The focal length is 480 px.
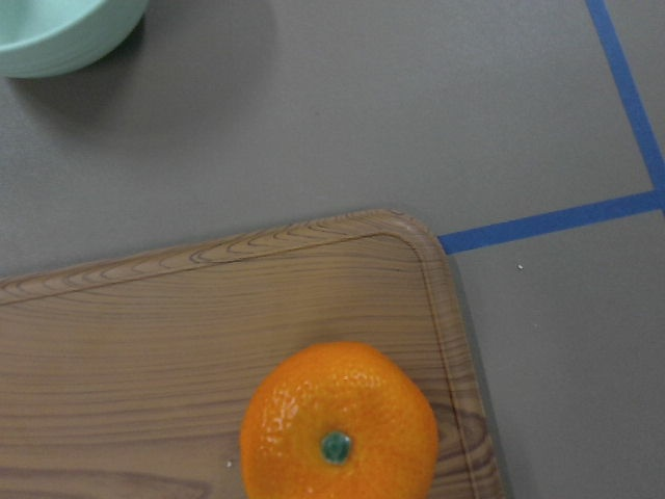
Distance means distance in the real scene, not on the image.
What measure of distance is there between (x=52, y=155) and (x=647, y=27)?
1.075 ft

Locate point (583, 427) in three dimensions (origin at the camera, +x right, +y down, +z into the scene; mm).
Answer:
(114, 80, 219)

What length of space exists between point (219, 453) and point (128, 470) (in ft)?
0.13

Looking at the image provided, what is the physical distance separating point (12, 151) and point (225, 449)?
19.0cm

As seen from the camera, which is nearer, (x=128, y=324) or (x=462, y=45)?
(x=128, y=324)

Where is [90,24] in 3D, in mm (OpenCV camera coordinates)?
(-106, -100, 210)

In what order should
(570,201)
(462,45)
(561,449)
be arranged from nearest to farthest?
(561,449) → (570,201) → (462,45)

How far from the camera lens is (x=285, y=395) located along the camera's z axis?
0.17 m

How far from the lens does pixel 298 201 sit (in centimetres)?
24.5

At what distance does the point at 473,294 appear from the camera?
233mm

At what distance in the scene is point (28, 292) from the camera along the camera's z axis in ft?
0.74

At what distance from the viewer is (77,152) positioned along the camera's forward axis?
253 mm

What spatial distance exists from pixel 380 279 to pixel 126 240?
128mm

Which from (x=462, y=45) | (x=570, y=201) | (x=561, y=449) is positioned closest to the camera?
(x=561, y=449)

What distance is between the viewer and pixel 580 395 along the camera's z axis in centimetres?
22.2

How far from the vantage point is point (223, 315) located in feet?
0.73

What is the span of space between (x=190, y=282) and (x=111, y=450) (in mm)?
80

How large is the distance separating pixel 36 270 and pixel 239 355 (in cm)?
11.3

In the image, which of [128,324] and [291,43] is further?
[291,43]

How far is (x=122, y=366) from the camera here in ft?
0.71

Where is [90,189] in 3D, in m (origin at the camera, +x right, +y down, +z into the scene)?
(-0.124, -0.032, 0.248)

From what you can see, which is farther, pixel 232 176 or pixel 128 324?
pixel 232 176

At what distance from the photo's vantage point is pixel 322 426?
160mm
